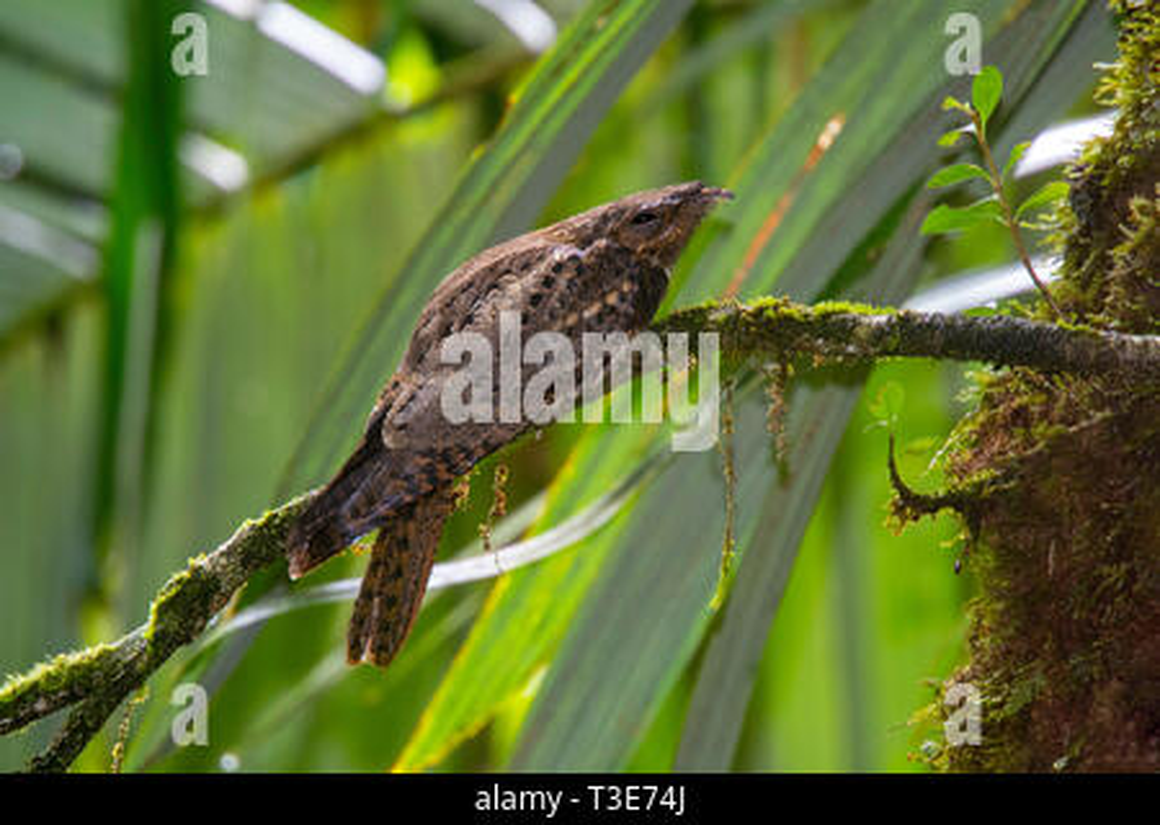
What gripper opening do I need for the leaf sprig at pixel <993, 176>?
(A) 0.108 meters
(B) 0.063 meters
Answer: (B) 0.063 meters
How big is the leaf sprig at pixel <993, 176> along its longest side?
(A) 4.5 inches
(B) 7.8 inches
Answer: (A) 4.5 inches
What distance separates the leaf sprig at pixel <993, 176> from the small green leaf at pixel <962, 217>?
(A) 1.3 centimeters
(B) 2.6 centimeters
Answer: (B) 2.6 centimeters
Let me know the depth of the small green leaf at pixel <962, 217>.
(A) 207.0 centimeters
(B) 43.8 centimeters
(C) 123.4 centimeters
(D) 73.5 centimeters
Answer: (D) 73.5 centimeters
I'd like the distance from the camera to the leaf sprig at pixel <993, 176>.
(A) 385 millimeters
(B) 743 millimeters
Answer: (B) 743 millimeters
